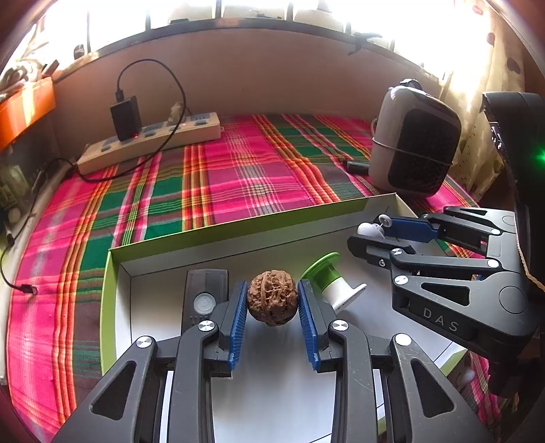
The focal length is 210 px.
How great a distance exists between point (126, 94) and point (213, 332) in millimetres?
436

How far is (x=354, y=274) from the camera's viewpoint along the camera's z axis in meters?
0.149

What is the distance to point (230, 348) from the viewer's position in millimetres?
69

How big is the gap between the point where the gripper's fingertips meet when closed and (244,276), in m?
0.023

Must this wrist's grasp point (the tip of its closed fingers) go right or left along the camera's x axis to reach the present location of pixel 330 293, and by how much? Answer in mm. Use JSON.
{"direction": "right", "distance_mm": 34}

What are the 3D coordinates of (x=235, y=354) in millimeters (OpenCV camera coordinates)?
(-14, 47, 70)

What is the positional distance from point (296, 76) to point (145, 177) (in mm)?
349

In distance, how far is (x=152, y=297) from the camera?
0.125 m

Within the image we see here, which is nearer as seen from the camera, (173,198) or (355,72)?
(173,198)

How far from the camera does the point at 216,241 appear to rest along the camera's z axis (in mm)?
138

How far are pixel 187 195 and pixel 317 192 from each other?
0.134 meters

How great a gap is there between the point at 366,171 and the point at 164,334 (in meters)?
0.276

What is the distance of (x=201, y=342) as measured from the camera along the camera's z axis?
67mm

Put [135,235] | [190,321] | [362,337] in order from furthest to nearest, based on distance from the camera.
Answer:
[135,235] > [190,321] > [362,337]

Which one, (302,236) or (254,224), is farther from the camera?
(302,236)

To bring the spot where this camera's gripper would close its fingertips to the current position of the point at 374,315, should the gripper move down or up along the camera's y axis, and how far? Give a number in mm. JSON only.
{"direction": "down", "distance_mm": 25}

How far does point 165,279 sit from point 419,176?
27.5 centimetres

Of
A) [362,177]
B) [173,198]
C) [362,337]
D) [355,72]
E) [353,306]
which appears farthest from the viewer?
[355,72]

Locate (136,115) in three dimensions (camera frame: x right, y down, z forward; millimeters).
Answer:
(-214, -184, 244)

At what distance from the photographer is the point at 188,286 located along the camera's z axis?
112mm

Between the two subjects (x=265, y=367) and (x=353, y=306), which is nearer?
(x=265, y=367)

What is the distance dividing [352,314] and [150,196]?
21.9 cm

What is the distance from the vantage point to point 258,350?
111 millimetres

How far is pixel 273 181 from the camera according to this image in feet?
0.727

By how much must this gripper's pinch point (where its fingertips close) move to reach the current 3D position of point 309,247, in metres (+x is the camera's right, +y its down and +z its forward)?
(0.030, -0.022, 0.033)

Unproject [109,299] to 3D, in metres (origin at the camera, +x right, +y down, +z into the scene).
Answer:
(-0.096, 0.040, 0.092)

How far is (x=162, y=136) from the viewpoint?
253 mm
